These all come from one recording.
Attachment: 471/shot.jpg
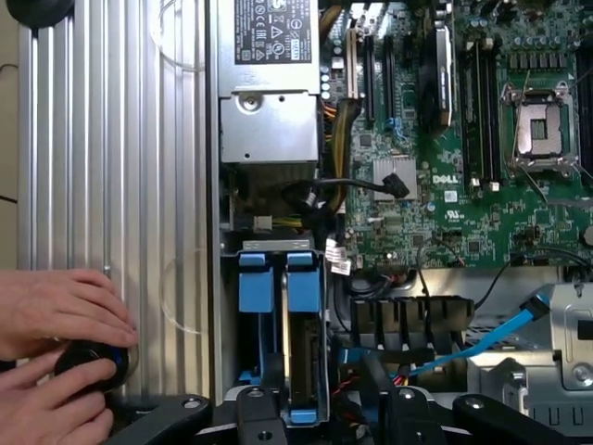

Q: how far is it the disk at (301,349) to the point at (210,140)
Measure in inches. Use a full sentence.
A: The vector from the disk at (301,349) to the point at (210,140) has a length of 5.9 in.
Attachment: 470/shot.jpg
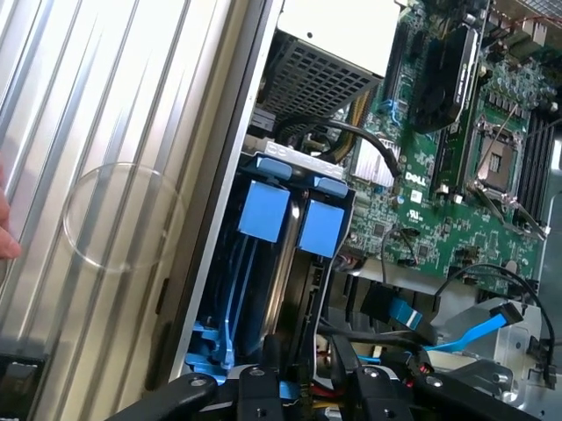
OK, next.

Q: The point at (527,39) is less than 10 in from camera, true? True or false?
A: false
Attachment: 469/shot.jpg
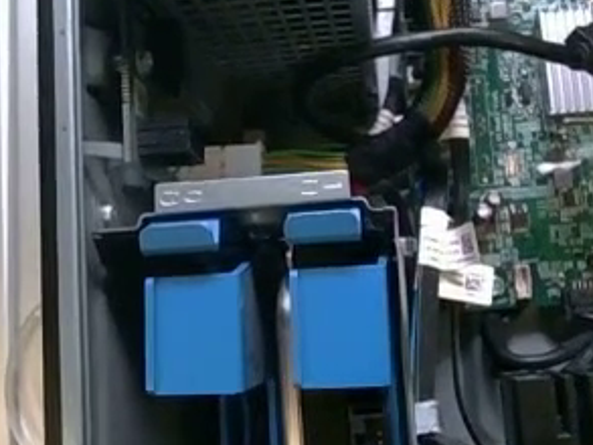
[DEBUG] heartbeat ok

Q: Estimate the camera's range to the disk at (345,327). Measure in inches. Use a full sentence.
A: The disk at (345,327) lies at roughly 6.9 in from the camera.
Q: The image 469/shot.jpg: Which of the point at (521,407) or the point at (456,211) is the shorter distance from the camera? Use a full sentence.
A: The nearer to the camera, of the point at (521,407) and the point at (456,211), is the point at (521,407).
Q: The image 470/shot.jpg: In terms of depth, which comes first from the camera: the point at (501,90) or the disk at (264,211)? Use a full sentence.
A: Comparing how far the point at (501,90) and the disk at (264,211) are from the camera, the nearer is the disk at (264,211).
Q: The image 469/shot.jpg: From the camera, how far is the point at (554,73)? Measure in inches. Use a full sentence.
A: In camera coordinates, the point at (554,73) has a depth of 12.0 in.
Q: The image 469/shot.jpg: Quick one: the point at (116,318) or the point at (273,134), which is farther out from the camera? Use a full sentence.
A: Between the point at (273,134) and the point at (116,318), the object deeper in the scene is the point at (273,134).
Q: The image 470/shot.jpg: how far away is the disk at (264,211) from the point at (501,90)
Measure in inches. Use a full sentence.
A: Taking depth into account, the point at (501,90) and the disk at (264,211) are 15.4 in apart.
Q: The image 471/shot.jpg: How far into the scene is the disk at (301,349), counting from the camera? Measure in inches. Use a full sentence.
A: As far as I can tell, the disk at (301,349) is 9.7 in from the camera.
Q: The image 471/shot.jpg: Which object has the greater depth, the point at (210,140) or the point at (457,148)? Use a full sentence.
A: Seen from the camera, of the point at (210,140) and the point at (457,148) the further one is the point at (457,148).
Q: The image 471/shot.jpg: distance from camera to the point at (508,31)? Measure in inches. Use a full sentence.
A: From the lens, the point at (508,31) is about 15.1 in away.
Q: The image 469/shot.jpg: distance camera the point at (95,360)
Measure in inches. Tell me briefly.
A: The point at (95,360) sits 7.1 in from the camera.
